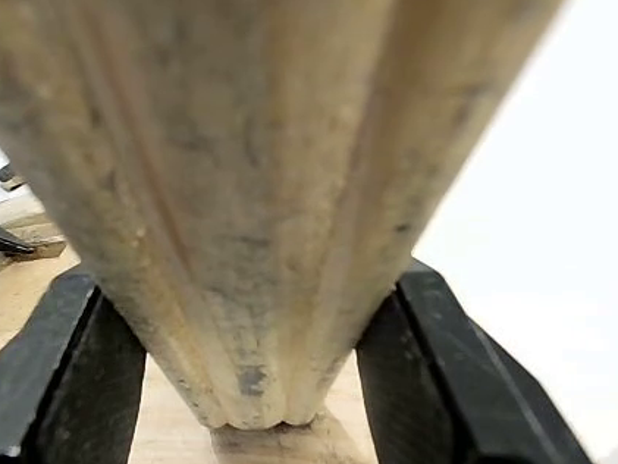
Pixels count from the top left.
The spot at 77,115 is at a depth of 39 mm.
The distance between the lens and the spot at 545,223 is 208 mm.
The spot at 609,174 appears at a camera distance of 220 mm.
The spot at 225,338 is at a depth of 70 mm.
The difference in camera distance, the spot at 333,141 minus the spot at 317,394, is -57 mm.
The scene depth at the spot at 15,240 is 237 mm.
